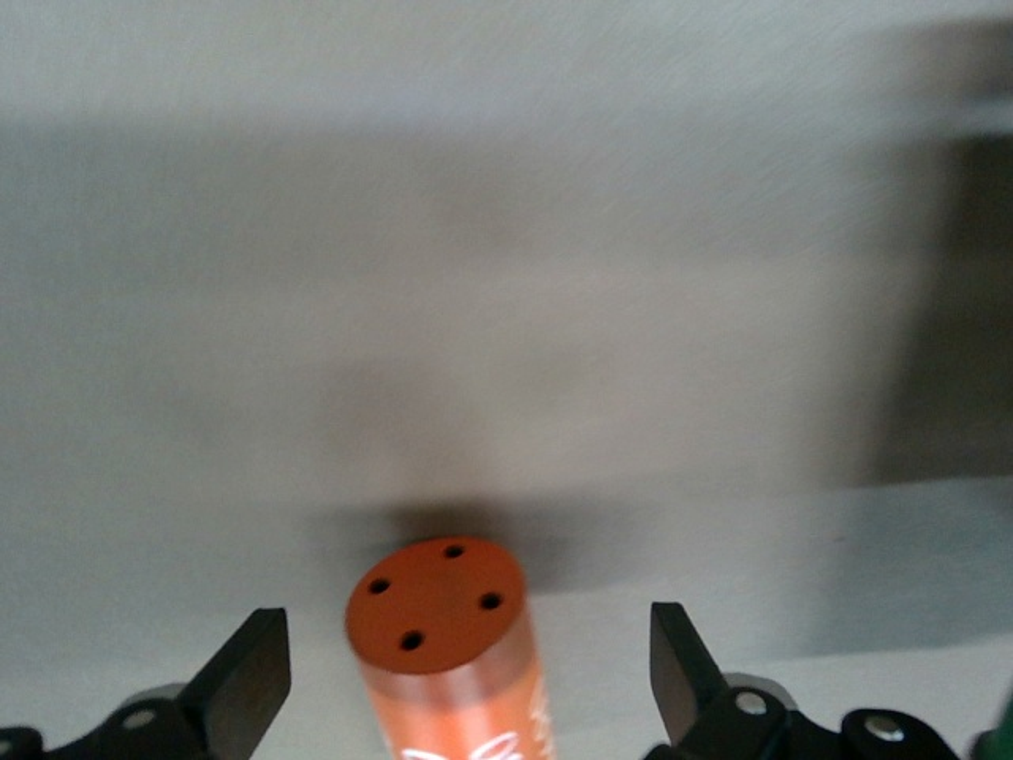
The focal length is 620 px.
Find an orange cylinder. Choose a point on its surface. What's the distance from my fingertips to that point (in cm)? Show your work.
Where the fingertips would meet: at (473, 618), depth ~ 16.4 cm
Orange cylinder: at (437, 621), depth ~ 14.7 cm
Ahead = object depth - fingertip depth = 14.7 - 16.4 = -1.7 cm
Right of the fingertips ~ -0.7 cm
Down from the fingertips ~ -0.6 cm
Distance = sqrt(ahead**2 + right**2 + down**2) = sqrt((-1.7)**2 + (-0.7)**2 + (-0.6)**2) = 1.9 cm
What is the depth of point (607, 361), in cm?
15.1
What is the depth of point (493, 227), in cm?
13.4
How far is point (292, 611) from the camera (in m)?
0.177
